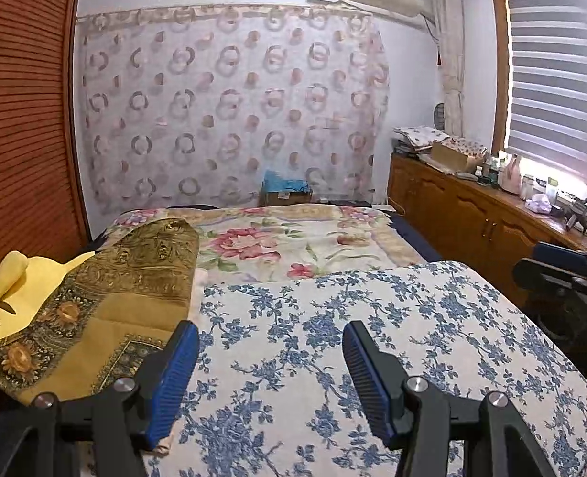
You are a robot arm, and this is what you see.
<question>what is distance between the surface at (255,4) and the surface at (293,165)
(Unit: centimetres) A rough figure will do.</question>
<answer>126 cm</answer>
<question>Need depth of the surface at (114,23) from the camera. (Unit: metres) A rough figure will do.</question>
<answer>1.32 m</answer>
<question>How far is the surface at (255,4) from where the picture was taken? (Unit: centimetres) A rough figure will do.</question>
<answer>153 cm</answer>
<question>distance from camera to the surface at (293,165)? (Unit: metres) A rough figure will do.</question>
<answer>2.12 m</answer>
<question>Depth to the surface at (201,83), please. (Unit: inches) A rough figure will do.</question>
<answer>67 in</answer>
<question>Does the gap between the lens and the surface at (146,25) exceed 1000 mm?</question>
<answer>Yes</answer>
